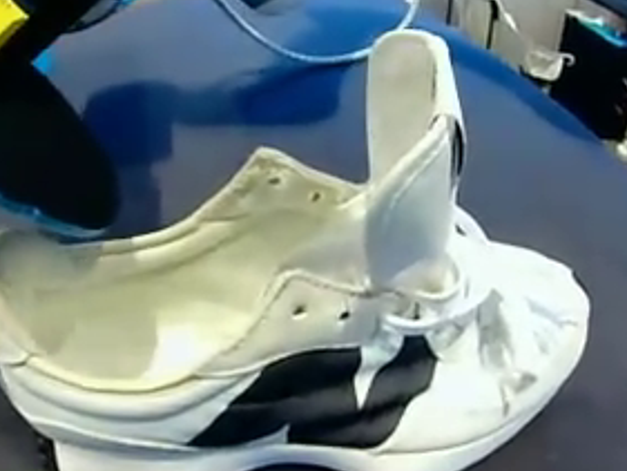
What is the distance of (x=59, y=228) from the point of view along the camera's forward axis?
126 mm

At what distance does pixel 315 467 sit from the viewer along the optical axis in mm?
201

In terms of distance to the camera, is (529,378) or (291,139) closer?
(529,378)

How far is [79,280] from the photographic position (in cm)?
16.8

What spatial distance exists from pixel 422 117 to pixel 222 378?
10.4cm

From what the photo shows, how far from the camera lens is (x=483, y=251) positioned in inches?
7.24

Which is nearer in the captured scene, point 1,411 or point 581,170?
point 1,411

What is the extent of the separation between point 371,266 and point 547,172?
353 mm

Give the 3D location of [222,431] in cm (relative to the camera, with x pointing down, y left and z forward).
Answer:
(7.0, 3.1, 15.5)

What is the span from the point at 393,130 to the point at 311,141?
0.26 metres

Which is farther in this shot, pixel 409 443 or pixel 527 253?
pixel 527 253

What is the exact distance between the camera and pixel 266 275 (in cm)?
20.1

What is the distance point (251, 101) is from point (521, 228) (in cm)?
28.8

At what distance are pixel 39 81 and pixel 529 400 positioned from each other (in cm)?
23.9

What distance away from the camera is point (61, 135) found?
0.479ft

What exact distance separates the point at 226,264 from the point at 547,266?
16.1cm

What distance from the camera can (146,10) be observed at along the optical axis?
2.626 feet

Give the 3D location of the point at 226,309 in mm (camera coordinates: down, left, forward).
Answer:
(31, 37, 196)

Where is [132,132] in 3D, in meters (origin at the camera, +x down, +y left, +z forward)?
(-0.103, 0.169, 0.424)

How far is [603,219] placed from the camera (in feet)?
1.20

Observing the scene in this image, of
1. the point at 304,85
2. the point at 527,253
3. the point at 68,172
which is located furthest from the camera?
the point at 304,85

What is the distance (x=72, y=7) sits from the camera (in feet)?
0.61

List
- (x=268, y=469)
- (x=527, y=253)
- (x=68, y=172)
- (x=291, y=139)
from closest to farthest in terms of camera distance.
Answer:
(x=68, y=172)
(x=268, y=469)
(x=527, y=253)
(x=291, y=139)
